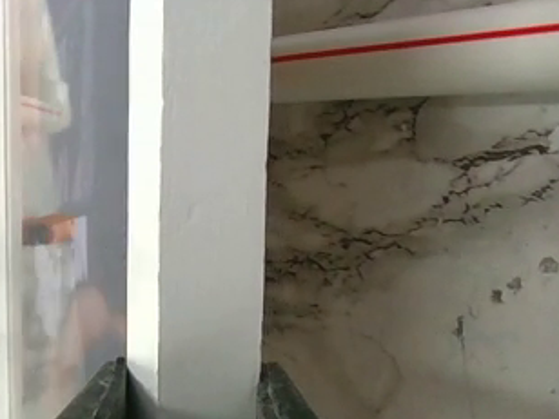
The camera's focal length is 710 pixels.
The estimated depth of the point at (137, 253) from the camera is 5.0 in.
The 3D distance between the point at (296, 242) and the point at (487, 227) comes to 3.3 in.
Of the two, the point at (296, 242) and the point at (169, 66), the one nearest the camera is the point at (169, 66).
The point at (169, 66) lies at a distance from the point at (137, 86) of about 0.4 in.
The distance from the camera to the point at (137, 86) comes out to 5.1 in.
